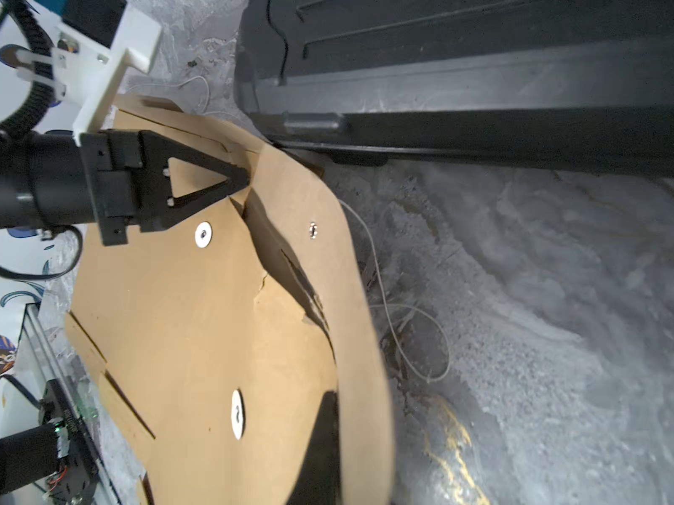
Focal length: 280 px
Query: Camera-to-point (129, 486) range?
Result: Somewhere near 33.4 cm.
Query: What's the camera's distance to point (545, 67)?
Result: I'd say 8.7 cm.
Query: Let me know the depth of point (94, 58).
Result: 18.1 cm from the camera.
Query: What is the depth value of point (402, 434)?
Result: 17.3 cm or so.
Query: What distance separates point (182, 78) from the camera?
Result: Estimated at 33.2 cm.
